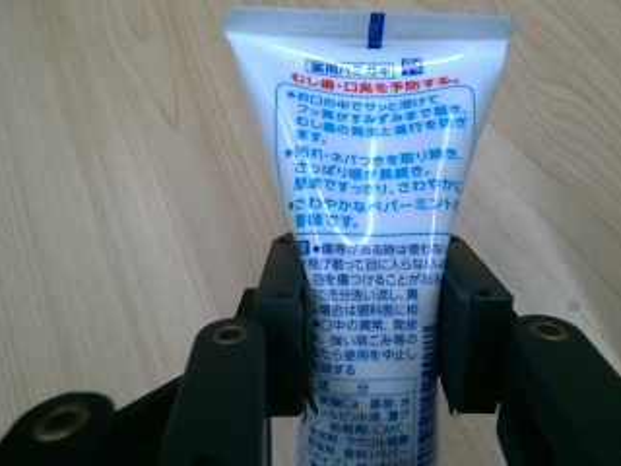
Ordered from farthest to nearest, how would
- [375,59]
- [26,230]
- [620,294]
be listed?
1. [26,230]
2. [620,294]
3. [375,59]

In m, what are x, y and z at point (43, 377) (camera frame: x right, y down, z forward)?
(-0.096, 0.052, 0.156)

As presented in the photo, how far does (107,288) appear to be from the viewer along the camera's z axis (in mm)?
164

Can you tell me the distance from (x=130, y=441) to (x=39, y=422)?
13mm

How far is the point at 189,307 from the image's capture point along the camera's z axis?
15.9 centimetres

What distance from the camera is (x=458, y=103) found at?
7.5cm

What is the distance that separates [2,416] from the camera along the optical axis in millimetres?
153

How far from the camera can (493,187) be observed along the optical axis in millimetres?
163

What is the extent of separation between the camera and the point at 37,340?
160mm

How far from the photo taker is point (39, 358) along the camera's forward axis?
0.158 metres

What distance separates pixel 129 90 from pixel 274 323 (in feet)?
0.515

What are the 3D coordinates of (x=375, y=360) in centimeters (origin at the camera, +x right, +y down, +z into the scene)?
(1.3, 2.5, 8.1)

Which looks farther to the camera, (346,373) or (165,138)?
(165,138)

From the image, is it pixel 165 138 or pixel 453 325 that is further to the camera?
pixel 165 138

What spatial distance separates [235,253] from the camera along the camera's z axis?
16.4 cm

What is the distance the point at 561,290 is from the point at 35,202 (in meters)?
0.208

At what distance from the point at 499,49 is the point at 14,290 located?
0.597 ft
